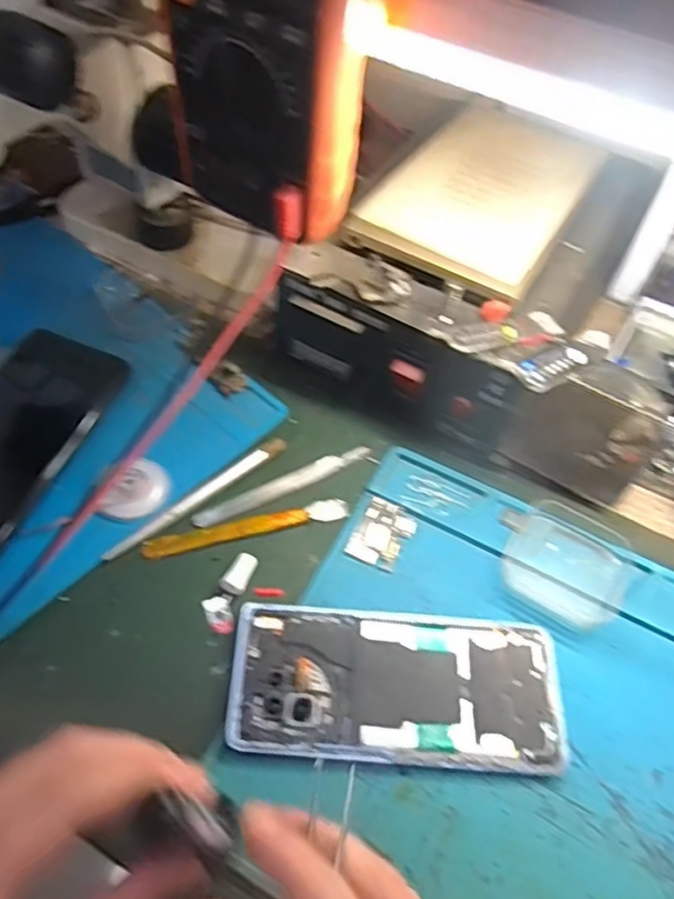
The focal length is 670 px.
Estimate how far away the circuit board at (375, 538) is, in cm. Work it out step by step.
Opposite edges: (395, 504), (368, 565)
Real span across the view ≈ 4.0 cm
Apparent span = √((395 - 368)² + (565 - 504)²) = 67 px
Distance from the camera = focal length × real span / apparent span = 670 × 4.0 / 67 = 40.0 cm
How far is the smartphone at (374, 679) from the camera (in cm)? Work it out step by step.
Opposite edges: (230, 676), (562, 703)
Real span across the view ≈ 16.9 cm
Apparent span = √((562 - 230)² + (703 - 676)²) = 333 px
Distance from the camera = focal length × real span / apparent span = 670 × 16.9 / 333 = 34.0 cm
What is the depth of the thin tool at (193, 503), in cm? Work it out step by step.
Opposite edges: (103, 560), (283, 440)
Real span across the view ≈ 13.0 cm
Apparent span = √((283 - 103)² + (560 - 440)²) = 216 px
Distance from the camera = focal length × real span / apparent span = 670 × 13.0 / 216 = 40.3 cm
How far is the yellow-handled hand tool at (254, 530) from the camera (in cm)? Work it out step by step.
Opposite edges: (140, 551), (347, 506)
Real span across the view ≈ 12.6 cm
Apparent span = √((347 - 140)² + (551 - 506)²) = 212 px
Distance from the camera = focal length × real span / apparent span = 670 × 12.6 / 212 = 39.8 cm
